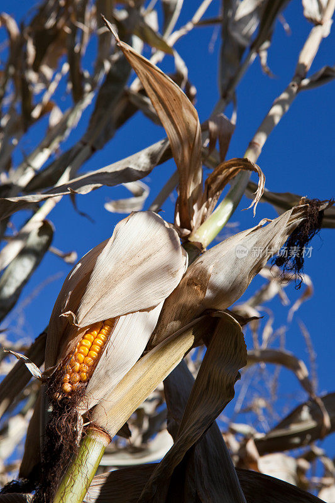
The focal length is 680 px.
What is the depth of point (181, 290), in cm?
57.7
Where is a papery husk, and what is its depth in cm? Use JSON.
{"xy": [175, 129], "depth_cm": 67.1}
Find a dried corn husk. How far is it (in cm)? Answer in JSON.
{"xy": [117, 280], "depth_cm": 55.4}
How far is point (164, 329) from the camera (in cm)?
57.1
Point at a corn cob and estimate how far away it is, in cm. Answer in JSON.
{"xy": [86, 356], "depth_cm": 53.6}
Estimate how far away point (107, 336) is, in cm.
54.8
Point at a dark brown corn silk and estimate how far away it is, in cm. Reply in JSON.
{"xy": [301, 241], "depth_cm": 65.6}
